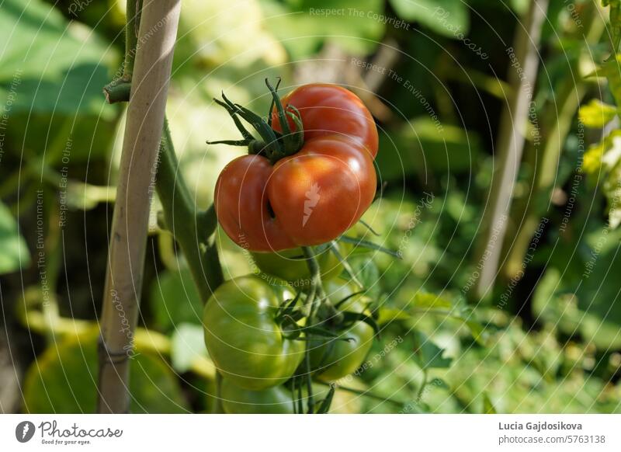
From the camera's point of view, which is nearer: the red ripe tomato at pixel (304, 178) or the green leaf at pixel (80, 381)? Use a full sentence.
Of the red ripe tomato at pixel (304, 178) and the green leaf at pixel (80, 381), the shallower in depth is the red ripe tomato.
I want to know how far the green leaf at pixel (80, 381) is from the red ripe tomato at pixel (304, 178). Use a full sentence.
Measured point to point, the green leaf at pixel (80, 381) and the red ripe tomato at pixel (304, 178) are 45.5 centimetres apart.
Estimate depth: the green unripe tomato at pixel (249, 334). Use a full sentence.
The picture puts the green unripe tomato at pixel (249, 334) at a depth of 52.6 centimetres.
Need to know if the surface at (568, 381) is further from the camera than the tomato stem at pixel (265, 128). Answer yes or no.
yes
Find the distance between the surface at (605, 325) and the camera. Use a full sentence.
The depth at the surface at (605, 325) is 98.4 centimetres.
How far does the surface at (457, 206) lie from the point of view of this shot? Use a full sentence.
Seen from the camera, the surface at (457, 206) lies at a depth of 117.2 centimetres.
